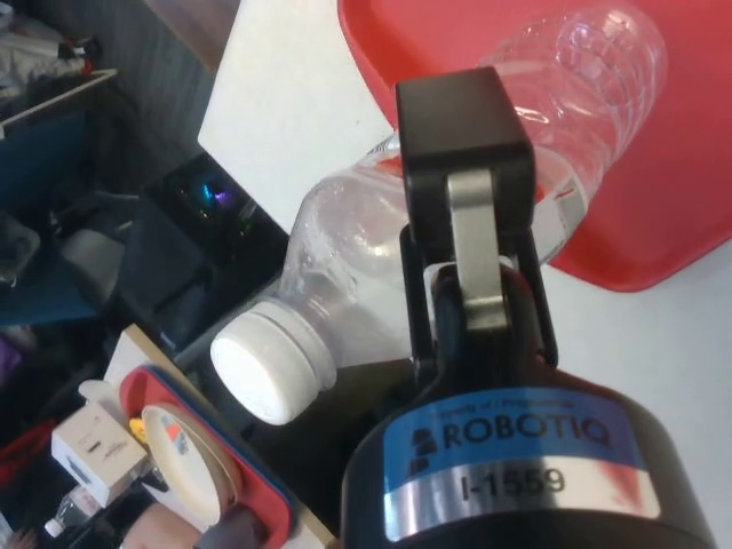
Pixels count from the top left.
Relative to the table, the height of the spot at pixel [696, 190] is 0 mm.
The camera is 342 mm above the table.
